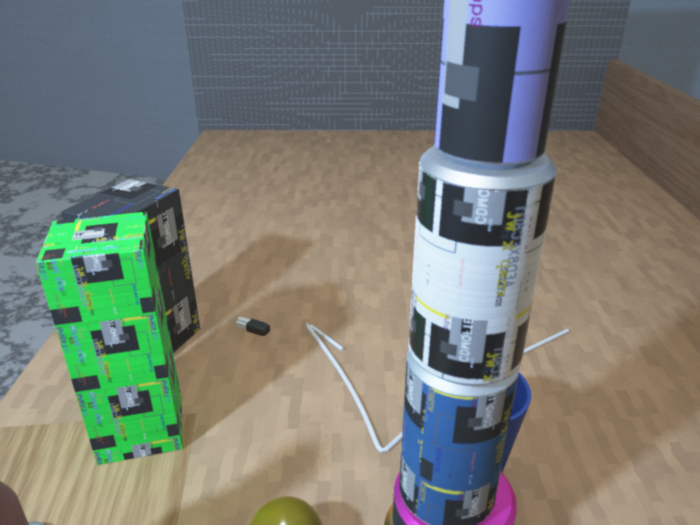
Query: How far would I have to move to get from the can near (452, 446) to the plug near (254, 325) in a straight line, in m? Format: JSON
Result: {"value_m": 0.380}
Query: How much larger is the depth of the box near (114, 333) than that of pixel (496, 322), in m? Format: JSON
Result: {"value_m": 0.160}
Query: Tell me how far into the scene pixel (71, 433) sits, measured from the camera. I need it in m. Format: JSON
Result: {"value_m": 0.550}
